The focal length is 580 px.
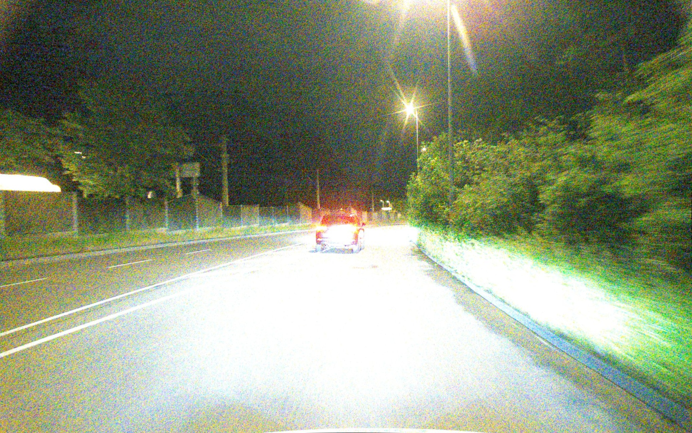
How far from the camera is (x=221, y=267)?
1708 centimetres

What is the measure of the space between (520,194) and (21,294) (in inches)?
441

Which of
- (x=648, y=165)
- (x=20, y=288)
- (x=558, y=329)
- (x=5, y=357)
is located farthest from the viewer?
(x=20, y=288)

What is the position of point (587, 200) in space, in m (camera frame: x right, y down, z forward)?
(3.75, -0.19, 9.26)

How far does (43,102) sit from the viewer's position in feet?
228

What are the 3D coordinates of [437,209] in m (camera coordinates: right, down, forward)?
(3.66, -0.16, 24.86)

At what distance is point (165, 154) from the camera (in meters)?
27.2

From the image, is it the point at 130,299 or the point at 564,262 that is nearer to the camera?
the point at 564,262

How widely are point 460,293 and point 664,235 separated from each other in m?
6.08

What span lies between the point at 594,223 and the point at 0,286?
1214cm

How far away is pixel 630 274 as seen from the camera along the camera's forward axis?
20.4 ft

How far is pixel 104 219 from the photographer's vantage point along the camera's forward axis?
25.6m

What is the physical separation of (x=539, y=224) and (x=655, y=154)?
855 centimetres

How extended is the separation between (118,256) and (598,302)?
20.2 meters

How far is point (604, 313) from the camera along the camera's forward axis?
6.55m

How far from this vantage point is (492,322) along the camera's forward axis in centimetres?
884

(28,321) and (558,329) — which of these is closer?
(558,329)

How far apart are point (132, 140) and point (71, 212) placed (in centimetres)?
451

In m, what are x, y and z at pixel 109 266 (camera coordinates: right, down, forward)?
(-7.52, 1.58, 18.06)

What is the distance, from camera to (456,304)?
10581 millimetres

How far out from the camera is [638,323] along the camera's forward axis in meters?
5.32

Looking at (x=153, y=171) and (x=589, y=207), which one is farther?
(x=153, y=171)

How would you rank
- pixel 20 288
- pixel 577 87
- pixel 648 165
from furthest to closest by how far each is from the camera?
pixel 577 87, pixel 20 288, pixel 648 165
